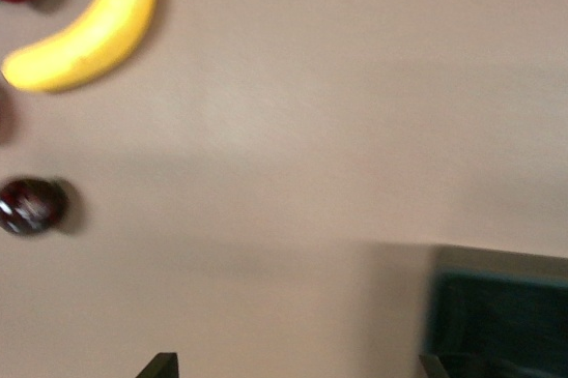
Would moving the gripper left in the camera's view bring it closer to the maroon fruit at column 30, row 204?
(1) yes (2) no
Answer: 1
Suppose a haze effect is added that grows stronger toward the top of the picture; which of the banana or the maroon fruit at column 30, row 204 looks hazier?
(1) the banana (2) the maroon fruit
Answer: 1
After spinning the image a full circle, would the banana lie right or left of centre?
(1) right (2) left
Answer: 2
If you kept only the pixel columns with index above width / 2, would the banana still be visible?
(1) yes (2) no
Answer: 2
